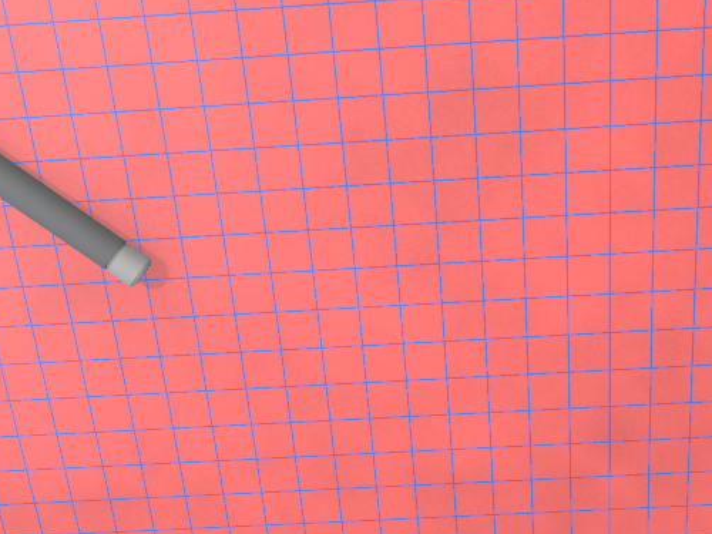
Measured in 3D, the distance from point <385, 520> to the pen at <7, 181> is 0.155m.
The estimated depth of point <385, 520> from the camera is 0.305m.
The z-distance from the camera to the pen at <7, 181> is 0.268m.
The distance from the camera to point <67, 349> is 0.294m.
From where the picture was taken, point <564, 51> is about 0.251m away.
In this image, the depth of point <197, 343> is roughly 0.290m.
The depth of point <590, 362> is 0.280m.
